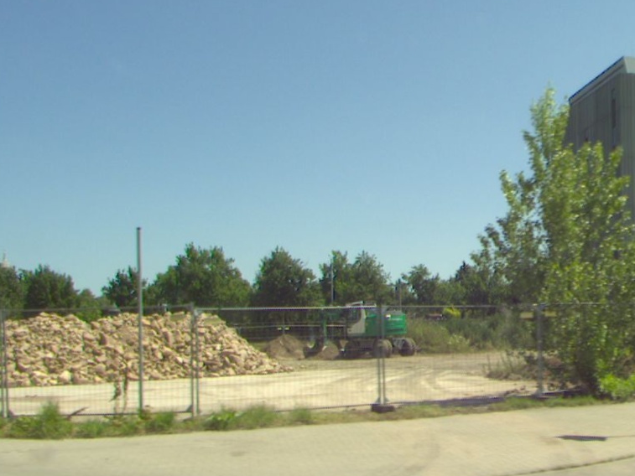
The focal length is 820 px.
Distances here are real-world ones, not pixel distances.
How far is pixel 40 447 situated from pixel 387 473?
590 centimetres

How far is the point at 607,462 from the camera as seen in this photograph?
9.44 metres

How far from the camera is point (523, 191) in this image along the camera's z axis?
17.9 meters

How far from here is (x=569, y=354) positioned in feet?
57.2

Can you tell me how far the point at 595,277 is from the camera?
58.9 ft

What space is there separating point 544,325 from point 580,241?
2.47 m

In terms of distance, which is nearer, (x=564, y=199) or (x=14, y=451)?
(x=14, y=451)

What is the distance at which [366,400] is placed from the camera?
1909cm

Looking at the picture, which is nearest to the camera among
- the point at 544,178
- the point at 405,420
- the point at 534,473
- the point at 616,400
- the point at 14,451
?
the point at 534,473

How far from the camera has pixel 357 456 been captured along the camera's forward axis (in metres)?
10.8

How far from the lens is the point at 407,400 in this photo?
18.9 metres

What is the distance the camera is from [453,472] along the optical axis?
30.5 ft

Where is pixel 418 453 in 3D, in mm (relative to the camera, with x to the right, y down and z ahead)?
(1356, 2777, 10806)

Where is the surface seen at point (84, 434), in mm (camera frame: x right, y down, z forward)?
(-3668, 3044, 13717)

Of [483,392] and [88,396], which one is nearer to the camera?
[483,392]

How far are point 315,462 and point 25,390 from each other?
17360mm

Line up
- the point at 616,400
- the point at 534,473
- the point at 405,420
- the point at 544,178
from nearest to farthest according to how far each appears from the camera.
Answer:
the point at 534,473 < the point at 405,420 < the point at 616,400 < the point at 544,178

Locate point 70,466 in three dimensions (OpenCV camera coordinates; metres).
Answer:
(-3.12, 2.82, 10.94)

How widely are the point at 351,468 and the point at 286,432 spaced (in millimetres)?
3822

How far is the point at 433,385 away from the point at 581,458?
13.2 metres

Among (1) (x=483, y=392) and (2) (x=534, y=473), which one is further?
(1) (x=483, y=392)

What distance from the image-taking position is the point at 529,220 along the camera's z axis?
60.8 ft

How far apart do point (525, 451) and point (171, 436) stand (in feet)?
19.6
